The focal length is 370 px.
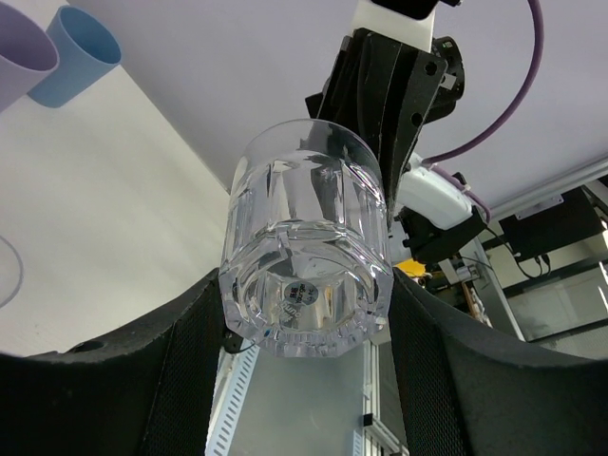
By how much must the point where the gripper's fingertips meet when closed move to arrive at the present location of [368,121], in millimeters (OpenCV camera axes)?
(36, -83, 71)

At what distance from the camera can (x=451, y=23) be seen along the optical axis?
0.682 meters

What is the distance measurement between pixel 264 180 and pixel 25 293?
0.409m

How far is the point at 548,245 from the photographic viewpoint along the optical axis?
37.60 inches

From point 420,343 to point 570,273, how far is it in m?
5.340

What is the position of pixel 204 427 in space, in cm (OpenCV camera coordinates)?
(-3.2, 6.0, 11.2)

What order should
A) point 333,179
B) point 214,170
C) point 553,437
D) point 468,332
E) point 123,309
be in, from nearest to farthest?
1. point 553,437
2. point 468,332
3. point 333,179
4. point 123,309
5. point 214,170

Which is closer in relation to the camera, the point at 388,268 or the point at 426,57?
the point at 388,268

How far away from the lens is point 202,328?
10.9 cm

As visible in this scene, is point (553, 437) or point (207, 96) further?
point (207, 96)

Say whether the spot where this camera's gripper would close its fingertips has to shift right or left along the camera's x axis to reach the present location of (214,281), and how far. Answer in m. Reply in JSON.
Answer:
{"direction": "left", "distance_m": 0.031}

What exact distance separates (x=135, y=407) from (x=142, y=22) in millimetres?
868

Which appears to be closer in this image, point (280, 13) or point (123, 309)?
point (123, 309)

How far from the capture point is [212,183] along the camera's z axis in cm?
80.8

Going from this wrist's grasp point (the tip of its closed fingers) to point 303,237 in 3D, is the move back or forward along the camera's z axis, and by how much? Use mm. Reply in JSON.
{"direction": "back", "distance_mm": 28}

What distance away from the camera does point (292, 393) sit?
28.38 inches

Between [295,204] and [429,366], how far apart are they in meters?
0.068

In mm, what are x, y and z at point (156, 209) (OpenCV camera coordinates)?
(-262, -34, 636)

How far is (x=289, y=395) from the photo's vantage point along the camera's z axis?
710 mm

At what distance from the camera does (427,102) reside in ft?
0.742

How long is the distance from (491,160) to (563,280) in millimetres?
4542

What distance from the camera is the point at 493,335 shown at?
0.083m

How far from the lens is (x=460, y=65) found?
1.020ft

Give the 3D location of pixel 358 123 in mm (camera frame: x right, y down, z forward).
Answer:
(29, -63, 221)

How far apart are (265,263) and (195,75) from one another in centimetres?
77.7

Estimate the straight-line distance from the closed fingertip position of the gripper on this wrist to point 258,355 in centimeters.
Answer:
58.8

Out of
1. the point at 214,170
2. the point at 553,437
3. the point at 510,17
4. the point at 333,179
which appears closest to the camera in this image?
the point at 553,437
